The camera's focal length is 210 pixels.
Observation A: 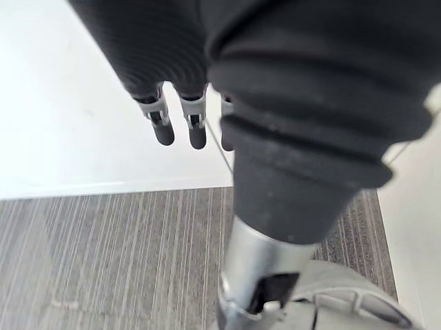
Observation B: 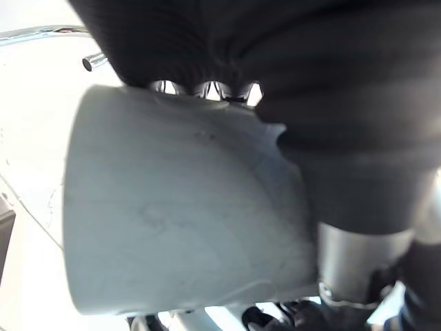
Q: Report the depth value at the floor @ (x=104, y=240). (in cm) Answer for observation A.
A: 70.8 centimetres
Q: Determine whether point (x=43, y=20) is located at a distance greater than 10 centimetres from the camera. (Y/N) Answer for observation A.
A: Y
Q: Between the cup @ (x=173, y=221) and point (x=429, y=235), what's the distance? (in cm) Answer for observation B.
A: 8.5 centimetres
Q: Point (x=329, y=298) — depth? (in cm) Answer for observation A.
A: 18.7 centimetres
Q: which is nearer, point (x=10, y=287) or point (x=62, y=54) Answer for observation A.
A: point (x=62, y=54)
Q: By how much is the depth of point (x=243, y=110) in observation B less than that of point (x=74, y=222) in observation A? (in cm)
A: 67.3 centimetres
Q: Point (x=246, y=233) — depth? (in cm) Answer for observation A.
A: 7.5 centimetres
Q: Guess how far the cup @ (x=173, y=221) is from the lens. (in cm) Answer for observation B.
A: 7.4 centimetres
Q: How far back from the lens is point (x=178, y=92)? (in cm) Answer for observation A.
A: 11.4 centimetres
